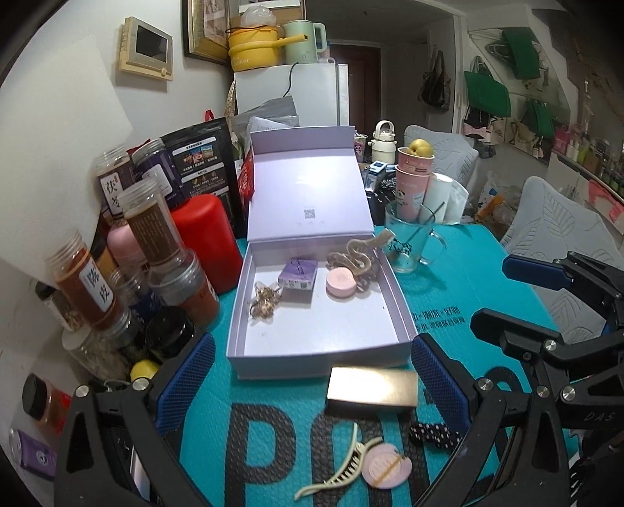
[INFO] the lavender box at (402, 312) vs the gold case at (373, 391) farther: the lavender box
[INFO] range to the teal mat at (468, 312): 32.7 centimetres
[INFO] distance camera to the surface at (327, 317): 34.4 centimetres
[INFO] the surface at (322, 240) z distance from camera: 41.1 centimetres
[INFO] nearer item, the surface at (152, 142) vs the surface at (354, 371): the surface at (354, 371)
[INFO] lens-to-surface at (307, 326) distance: 33.4 centimetres
[INFO] camera depth of the surface at (123, 261): 27.4 centimetres
